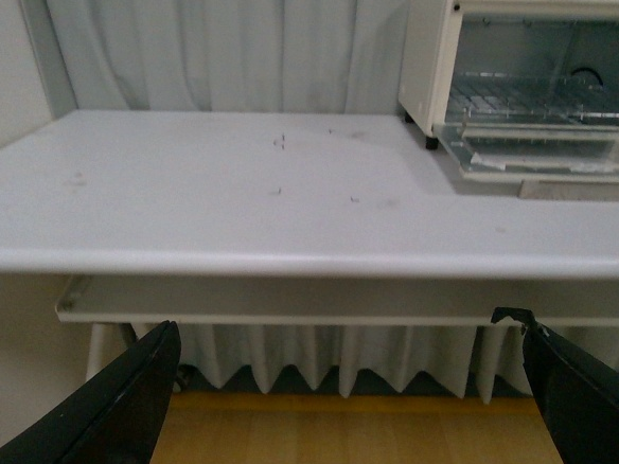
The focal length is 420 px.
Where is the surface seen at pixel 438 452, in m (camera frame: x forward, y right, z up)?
(0.911, 0.279, -0.480)

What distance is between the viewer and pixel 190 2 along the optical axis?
2.219ft

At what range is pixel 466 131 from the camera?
54.3 centimetres

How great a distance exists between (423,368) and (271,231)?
69.2 cm

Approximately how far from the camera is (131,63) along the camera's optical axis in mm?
724

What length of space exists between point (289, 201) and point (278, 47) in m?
0.347

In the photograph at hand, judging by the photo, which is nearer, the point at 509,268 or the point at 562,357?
the point at 562,357

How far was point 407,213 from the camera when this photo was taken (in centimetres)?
48.0

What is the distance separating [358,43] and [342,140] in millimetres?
164

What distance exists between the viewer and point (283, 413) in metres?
0.955

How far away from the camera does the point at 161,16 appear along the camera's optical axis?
0.682 meters

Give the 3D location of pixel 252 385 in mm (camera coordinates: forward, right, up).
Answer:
(992, -134, -361)

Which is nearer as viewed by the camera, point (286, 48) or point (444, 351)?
point (286, 48)

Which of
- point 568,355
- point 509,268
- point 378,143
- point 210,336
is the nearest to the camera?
point 568,355

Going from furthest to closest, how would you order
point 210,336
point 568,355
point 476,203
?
point 210,336, point 476,203, point 568,355

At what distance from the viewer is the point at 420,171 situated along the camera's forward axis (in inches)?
22.98

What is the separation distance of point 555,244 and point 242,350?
72.5 centimetres

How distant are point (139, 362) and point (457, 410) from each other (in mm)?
1032

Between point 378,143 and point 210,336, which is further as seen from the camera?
point 210,336

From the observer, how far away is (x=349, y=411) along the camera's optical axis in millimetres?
961

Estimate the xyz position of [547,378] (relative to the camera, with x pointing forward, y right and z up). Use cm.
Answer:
(9.1, 5.1, -3.2)

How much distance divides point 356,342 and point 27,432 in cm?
89.5

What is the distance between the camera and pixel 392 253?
415 millimetres
